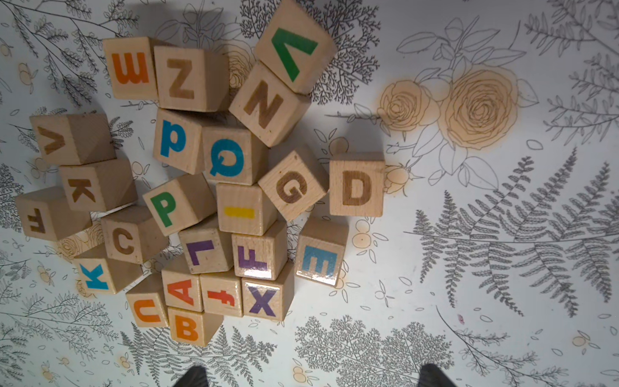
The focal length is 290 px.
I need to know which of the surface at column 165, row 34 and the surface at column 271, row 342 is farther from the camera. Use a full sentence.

Of the surface at column 165, row 34 and the surface at column 271, row 342, the more remote from the camera is the surface at column 271, row 342.

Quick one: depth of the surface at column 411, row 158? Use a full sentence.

The camera is separated from the surface at column 411, row 158 by 175 mm.

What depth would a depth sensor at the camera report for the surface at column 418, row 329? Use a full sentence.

The surface at column 418, row 329 has a depth from the camera of 202 mm.

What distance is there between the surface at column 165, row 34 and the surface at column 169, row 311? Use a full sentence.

The surface at column 165, row 34 and the surface at column 169, row 311 sit about 176 mm from each other.

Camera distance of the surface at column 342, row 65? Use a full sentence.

Looking through the camera, the surface at column 342, row 65 is about 171 mm away.

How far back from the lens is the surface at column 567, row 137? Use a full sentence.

Relative to the camera, the surface at column 567, row 137 sits at a depth of 157 mm.

